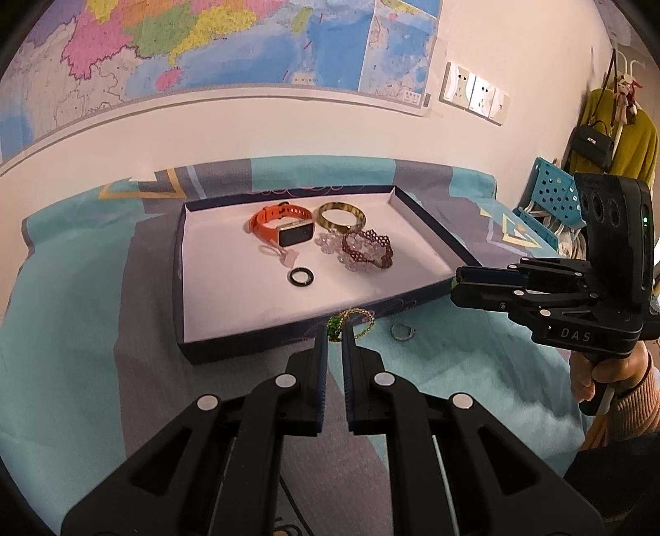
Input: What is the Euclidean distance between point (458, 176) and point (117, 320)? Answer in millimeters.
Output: 646
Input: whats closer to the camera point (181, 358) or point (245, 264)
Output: point (181, 358)
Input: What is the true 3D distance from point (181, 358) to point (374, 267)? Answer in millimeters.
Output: 203
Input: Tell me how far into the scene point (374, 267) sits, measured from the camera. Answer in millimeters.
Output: 265
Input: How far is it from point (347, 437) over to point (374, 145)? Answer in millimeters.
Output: 424
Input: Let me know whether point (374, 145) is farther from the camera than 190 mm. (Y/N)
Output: Y
